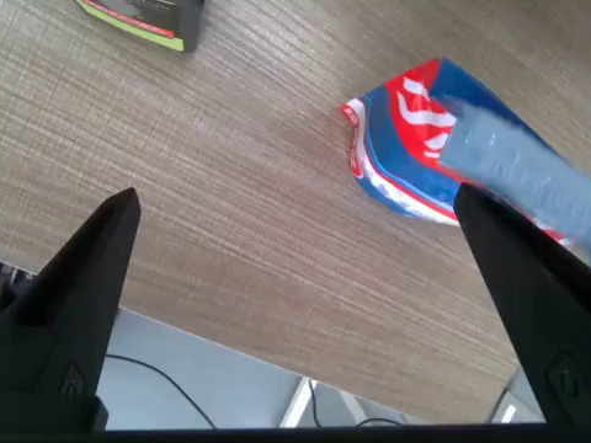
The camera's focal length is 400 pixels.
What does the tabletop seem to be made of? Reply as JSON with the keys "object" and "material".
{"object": "tabletop", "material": "wood or wood-effect laminate"}

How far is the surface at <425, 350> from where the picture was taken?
0.303m

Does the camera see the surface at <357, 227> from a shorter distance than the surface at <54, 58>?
no

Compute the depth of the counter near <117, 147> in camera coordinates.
0.218m

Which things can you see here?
A table, a crumpled packet, a blurry blue-grey object, part of a dark item at the top edge, two black gripper fingers and some thin dark cables.

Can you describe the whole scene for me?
The camera looks down past two black gripper fingers at a brown, wood-grained tabletop. A red, blue and white packet lies toward the right with a blurry blue-grey object in front of it, and a dark item with a yellow-green edge pokes in at the top. Beyond the table's edge there is a pale grey area with thin dark cables.

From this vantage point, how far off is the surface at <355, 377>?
0.290m

